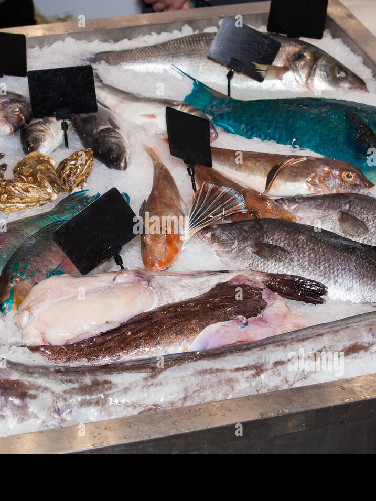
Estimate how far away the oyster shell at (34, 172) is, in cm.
256.2
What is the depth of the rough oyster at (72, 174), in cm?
258.8
